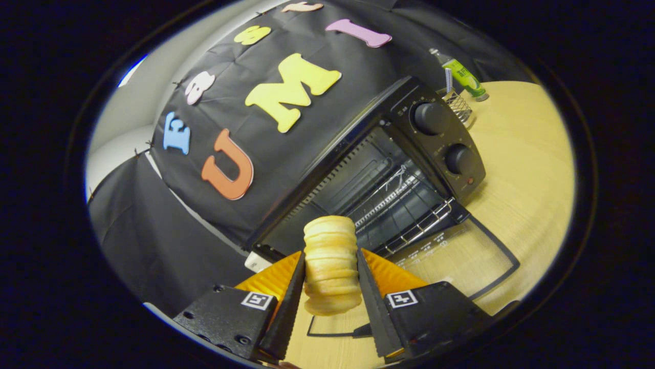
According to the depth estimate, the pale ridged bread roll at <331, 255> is 12.2 cm from the camera.
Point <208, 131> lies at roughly 64.3 cm from the camera.
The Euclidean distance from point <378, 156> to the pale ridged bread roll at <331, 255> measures 29.7 cm.
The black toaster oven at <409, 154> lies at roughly 14.6 cm from the camera.
